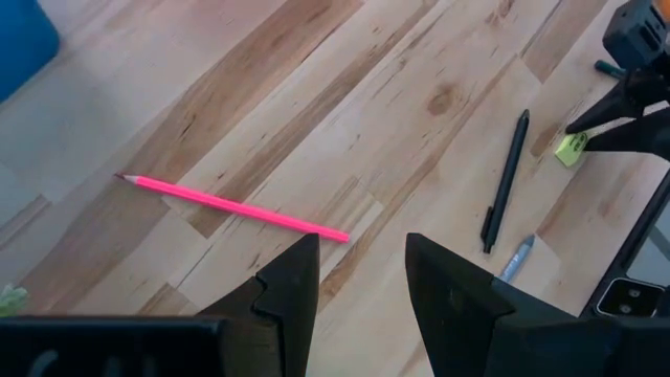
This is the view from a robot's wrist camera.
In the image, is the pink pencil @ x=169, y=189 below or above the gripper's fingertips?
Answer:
Above
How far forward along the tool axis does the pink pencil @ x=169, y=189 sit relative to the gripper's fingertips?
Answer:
13.2cm
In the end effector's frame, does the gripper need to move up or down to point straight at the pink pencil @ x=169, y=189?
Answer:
Down
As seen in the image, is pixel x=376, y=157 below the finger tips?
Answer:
No
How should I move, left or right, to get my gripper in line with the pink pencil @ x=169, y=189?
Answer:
Left
